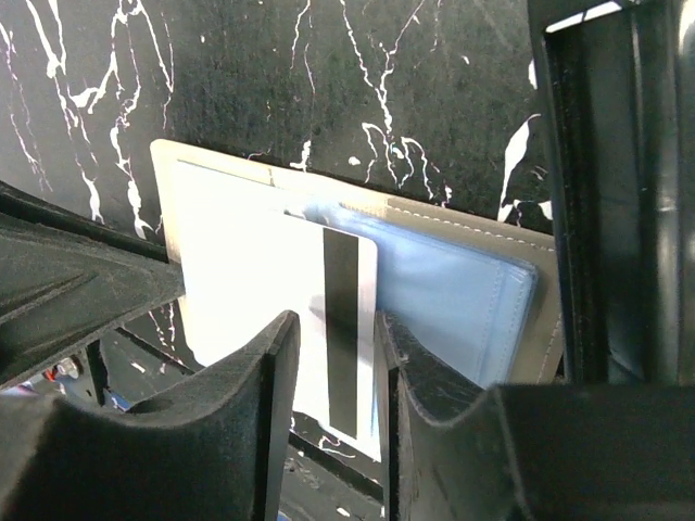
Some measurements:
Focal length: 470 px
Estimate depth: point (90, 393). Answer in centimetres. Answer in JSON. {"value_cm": 32.5}
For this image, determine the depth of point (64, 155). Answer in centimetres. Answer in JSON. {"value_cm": 23.3}
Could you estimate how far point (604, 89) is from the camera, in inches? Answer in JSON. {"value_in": 2.9}
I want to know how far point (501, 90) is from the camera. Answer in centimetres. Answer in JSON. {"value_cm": 11.5}
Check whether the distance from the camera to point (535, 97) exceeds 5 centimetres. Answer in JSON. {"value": true}
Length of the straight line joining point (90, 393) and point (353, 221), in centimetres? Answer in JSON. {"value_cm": 27.5}
